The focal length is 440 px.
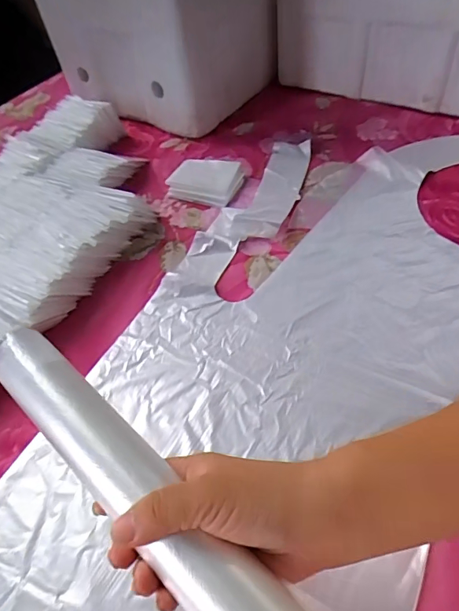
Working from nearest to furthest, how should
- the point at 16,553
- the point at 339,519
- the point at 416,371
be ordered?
the point at 339,519 → the point at 16,553 → the point at 416,371

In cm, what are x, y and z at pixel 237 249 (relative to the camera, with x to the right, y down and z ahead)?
(0.9, -6.4, 49.7)

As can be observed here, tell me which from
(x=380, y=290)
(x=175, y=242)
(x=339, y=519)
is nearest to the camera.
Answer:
(x=339, y=519)

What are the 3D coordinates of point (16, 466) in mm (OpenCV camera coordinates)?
(-172, 130, 354)

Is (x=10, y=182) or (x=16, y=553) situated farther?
(x=10, y=182)

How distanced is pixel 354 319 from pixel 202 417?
17.1 cm

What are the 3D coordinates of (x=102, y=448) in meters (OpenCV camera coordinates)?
(-0.072, 0.081, 0.250)

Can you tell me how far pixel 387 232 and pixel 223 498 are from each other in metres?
0.379

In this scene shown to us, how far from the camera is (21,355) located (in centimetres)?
28.7

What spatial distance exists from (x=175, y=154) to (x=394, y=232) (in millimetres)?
325

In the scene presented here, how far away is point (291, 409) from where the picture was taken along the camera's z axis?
36.7 centimetres

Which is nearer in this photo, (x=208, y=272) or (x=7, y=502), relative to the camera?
(x=7, y=502)

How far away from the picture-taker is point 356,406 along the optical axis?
1.190ft

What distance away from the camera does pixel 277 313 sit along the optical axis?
432 millimetres

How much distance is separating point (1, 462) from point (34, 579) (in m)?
0.098

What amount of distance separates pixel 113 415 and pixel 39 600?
0.467 feet

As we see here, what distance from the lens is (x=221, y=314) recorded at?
0.441 meters

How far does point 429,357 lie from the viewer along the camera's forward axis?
0.389 m

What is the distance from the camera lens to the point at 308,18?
634 millimetres

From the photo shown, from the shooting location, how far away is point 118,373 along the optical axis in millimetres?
406

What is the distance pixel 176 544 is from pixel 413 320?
298mm

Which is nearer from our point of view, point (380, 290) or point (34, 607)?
point (34, 607)

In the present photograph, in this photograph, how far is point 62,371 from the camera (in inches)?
11.16
